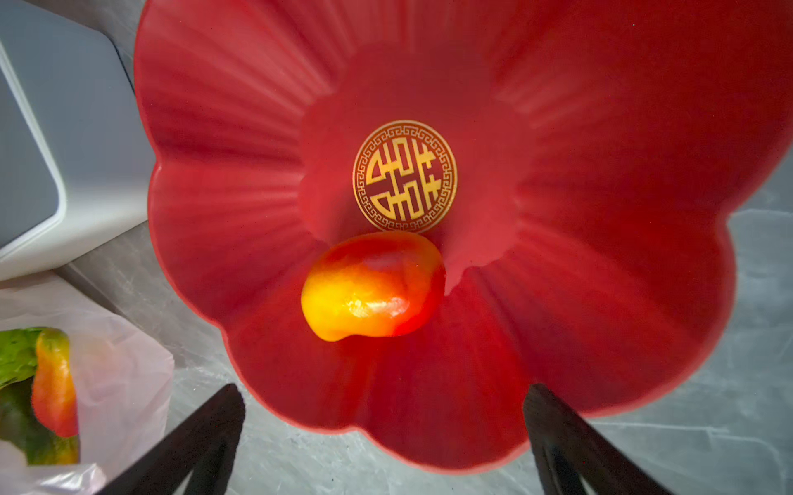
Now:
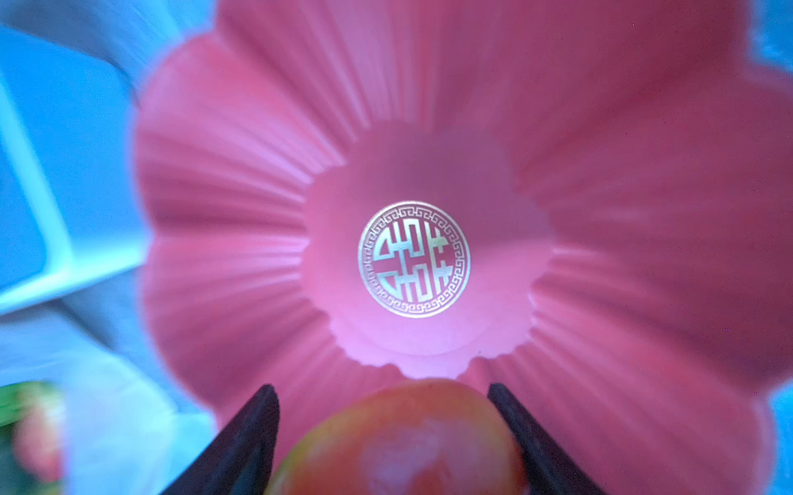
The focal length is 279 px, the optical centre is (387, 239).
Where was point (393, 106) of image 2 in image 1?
[375, 28]
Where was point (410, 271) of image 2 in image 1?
[402, 190]
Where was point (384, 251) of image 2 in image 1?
[376, 174]
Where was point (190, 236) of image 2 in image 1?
[193, 165]
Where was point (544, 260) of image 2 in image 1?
[525, 161]
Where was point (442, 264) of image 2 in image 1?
[431, 178]
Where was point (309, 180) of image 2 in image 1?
[301, 112]
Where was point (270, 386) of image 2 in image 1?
on the gripper
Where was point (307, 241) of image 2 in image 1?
[303, 174]
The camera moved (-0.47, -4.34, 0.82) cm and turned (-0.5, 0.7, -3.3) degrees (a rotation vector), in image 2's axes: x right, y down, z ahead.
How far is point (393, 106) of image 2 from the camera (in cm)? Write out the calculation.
Same point in image 1: (375, 28)
Lens distortion: small, but non-square pixels can throw off triangulation
Depth by eye ~ 13.5 cm
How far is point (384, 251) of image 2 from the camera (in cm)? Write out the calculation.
Same point in image 1: (376, 174)
Lens distortion: small
Corrected for the turn = (376, 174) rotated by (0.5, -0.7, 3.3) degrees = (376, 171)
Parallax in y = 171 - 251 = -80 px
Pixels from centre = 171 - 239 = -68 px
Depth = (focal length * move down - pixels from centre * move ahead) / parallax = (279 * (-4.34) - (-68) * 0.82) / (-80) = (-1210.86 - (-55.76)) / (-80) = -1155.1 / (-80) = 14.4 cm
